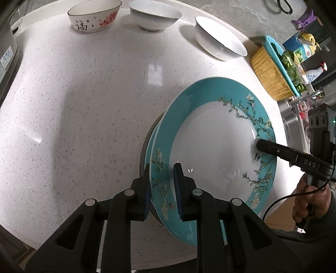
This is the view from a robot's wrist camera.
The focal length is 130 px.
Which is the closer of the two, point 182,47 or point 173,131? Answer: point 173,131
distance camera the turquoise plate at 214,146 Answer: about 5.6 inches
Depth to point 257,93, please. Answer: about 10.4 inches
What's the distance from my viewpoint to point 193,113? Answer: about 5.5 inches
Tell me if point 143,116 is nearer to the camera than 7.8 inches. Answer: yes
Which one is more distant from the lens: point 153,194 or point 193,71? Answer: point 193,71
